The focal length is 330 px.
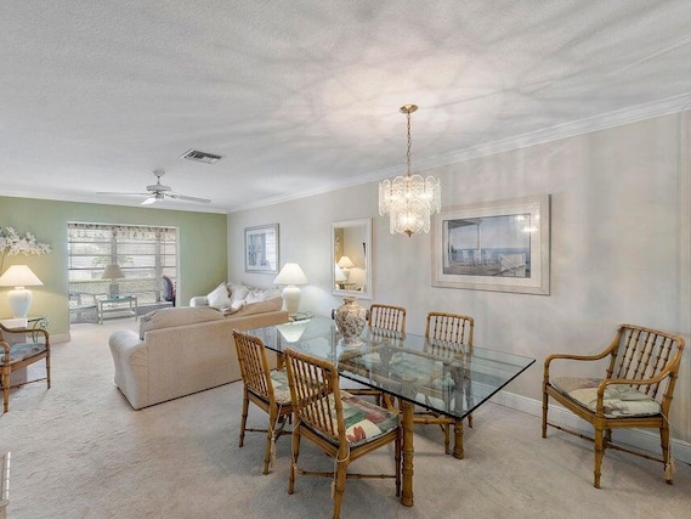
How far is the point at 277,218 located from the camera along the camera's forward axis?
5.71m

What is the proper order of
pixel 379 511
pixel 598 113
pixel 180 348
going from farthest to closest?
pixel 180 348 > pixel 598 113 > pixel 379 511

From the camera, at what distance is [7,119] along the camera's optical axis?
2.31 m

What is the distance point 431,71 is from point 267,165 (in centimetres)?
232

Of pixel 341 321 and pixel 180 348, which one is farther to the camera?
pixel 180 348

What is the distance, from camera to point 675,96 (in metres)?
2.26

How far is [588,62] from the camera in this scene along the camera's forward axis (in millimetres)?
1848

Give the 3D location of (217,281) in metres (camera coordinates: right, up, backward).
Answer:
(-2.77, -0.47, -7.04)

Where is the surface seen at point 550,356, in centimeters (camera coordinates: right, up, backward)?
(148, -70, -249)

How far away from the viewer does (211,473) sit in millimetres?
2059

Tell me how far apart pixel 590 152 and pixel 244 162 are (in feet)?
10.3

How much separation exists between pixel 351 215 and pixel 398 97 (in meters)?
2.31

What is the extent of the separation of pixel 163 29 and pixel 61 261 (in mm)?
5547

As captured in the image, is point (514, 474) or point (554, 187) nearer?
point (514, 474)

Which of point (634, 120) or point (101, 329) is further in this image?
point (101, 329)

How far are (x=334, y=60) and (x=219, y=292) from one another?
538 cm

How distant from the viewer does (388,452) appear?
2333 millimetres

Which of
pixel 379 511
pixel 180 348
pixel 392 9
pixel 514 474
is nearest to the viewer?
pixel 392 9

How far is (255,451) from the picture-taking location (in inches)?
90.9

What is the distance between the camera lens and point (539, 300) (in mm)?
2900

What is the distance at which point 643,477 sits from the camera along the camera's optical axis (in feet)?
7.04

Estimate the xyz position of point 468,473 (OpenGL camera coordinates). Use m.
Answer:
(0.76, -1.34, -2.13)

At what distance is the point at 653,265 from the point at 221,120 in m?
3.26
